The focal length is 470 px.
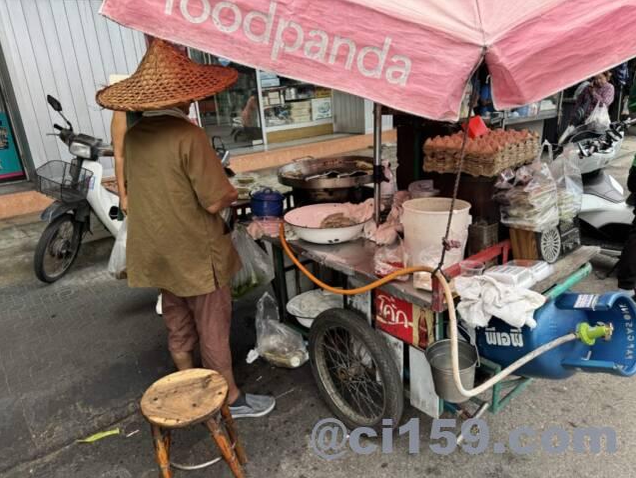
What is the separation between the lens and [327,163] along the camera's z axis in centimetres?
354

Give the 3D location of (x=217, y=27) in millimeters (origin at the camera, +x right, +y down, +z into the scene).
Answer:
(-318, -667, 1482)

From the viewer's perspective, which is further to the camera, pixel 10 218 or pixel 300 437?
pixel 10 218

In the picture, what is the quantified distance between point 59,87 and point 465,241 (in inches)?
246

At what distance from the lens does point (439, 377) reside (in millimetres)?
1904

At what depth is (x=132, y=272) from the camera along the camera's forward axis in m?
2.47

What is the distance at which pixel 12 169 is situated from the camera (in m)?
7.01

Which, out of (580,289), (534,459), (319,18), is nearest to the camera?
(319,18)

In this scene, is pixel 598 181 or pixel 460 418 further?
pixel 598 181

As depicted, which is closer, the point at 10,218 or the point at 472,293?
the point at 472,293

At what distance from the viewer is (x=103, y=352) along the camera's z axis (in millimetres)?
3428

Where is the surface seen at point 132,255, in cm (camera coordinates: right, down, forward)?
(-97, 9, 244)

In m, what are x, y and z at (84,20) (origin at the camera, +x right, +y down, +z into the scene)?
(-3.17, -2.96, 6.36)

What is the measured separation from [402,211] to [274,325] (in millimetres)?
1180

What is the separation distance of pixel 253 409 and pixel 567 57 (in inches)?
90.8

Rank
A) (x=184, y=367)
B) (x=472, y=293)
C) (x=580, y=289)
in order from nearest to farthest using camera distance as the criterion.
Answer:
(x=472, y=293)
(x=184, y=367)
(x=580, y=289)

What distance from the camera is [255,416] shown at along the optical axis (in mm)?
2701

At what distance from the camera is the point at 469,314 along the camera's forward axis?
76.5 inches

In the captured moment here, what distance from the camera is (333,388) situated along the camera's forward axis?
2674mm

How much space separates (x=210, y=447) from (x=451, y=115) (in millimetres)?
2060

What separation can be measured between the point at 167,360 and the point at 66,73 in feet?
16.3

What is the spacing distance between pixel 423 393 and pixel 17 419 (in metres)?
2.37

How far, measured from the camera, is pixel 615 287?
157 inches
